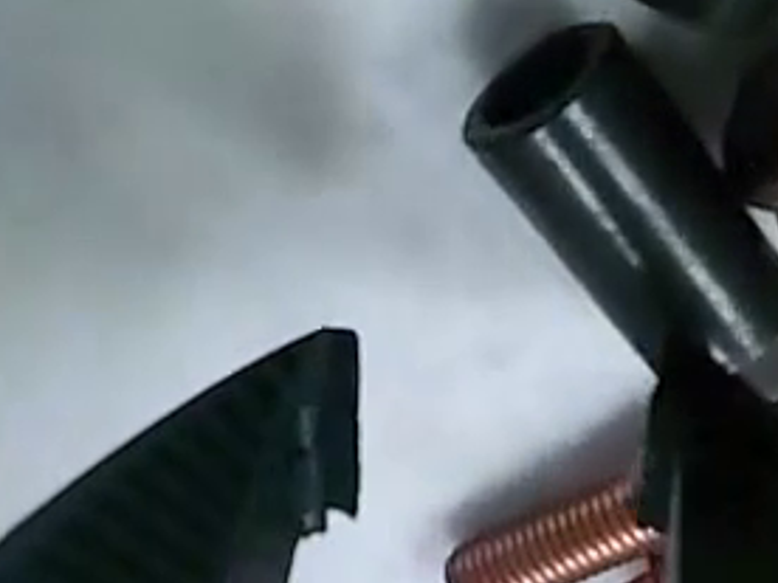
[request] The black cylindrical plastic sleeves less wide than 0.3 inches?
[reply] No
[request] What's the distance to the black cylindrical plastic sleeves from the camera position? Reply in plain English.
[reply] The camera is 4.7 inches from the black cylindrical plastic sleeves.
[request] Determine the length of the black cylindrical plastic sleeves. Reply in plain English.
[reply] 1.5 inches or so.
